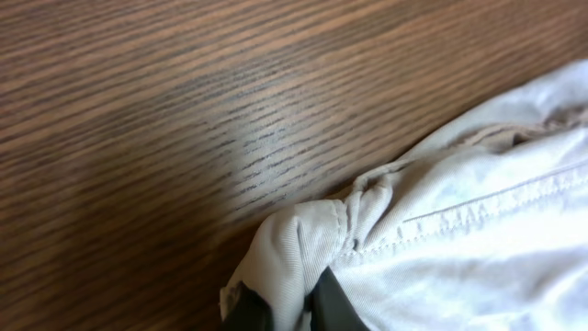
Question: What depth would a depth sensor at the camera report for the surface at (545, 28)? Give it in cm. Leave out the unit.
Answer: 16.2

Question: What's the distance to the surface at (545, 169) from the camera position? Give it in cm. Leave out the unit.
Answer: 14.7

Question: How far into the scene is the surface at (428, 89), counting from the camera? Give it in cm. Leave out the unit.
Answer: 14.0

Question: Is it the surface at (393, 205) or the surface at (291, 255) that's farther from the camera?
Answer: surface at (393, 205)

